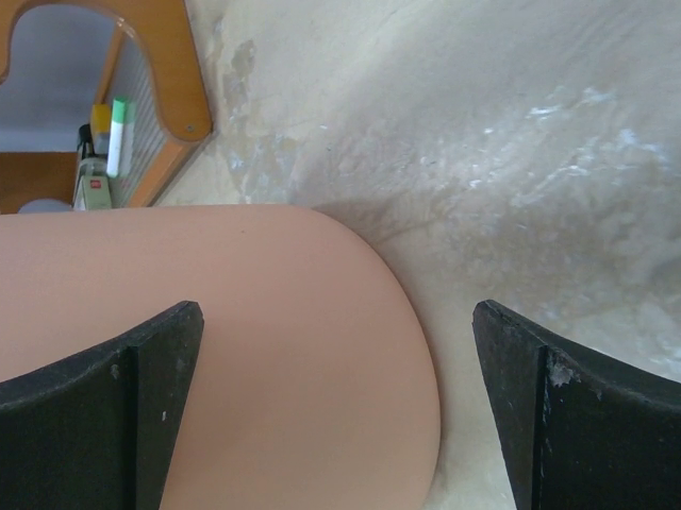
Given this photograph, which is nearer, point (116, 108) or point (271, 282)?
point (271, 282)

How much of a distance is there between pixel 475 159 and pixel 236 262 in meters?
0.11

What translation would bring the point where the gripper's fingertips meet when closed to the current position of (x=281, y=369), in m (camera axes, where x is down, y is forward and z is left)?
(0.025, 0.023, 0.021)

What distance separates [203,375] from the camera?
153 millimetres

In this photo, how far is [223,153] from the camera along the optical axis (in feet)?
1.23

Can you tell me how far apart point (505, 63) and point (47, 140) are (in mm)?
769

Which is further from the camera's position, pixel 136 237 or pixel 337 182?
pixel 337 182

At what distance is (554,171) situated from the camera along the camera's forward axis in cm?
16.4

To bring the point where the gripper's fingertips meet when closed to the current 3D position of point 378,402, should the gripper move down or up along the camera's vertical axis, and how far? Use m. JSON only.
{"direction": "down", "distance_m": 0.045}

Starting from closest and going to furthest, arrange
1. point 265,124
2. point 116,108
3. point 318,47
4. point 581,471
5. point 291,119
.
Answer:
point 581,471
point 318,47
point 291,119
point 265,124
point 116,108

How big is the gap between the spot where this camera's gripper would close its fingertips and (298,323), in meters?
0.04

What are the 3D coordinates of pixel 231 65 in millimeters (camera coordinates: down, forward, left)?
(-142, 345, 82)

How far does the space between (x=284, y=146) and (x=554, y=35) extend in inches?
7.20

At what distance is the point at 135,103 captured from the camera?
1.650 ft

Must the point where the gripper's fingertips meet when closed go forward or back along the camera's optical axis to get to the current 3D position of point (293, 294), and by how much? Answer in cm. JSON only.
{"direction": "forward", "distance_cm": 4.1}

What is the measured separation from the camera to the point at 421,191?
8.43 inches

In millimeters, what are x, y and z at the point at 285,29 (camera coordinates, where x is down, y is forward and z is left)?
(-138, 282, 34)

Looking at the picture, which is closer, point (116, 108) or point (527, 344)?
point (527, 344)

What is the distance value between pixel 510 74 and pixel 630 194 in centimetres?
6.2

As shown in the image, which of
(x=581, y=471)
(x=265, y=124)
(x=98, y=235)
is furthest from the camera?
(x=265, y=124)

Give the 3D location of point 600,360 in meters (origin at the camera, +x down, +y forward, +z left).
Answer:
(0.022, 0.094, -0.054)

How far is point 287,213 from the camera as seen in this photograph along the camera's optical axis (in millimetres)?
223

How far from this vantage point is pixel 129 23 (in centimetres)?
36.3

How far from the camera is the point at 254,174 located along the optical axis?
1.119ft

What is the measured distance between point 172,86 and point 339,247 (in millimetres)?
243

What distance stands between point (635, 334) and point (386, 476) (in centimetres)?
11.2

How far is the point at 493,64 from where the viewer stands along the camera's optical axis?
0.579ft
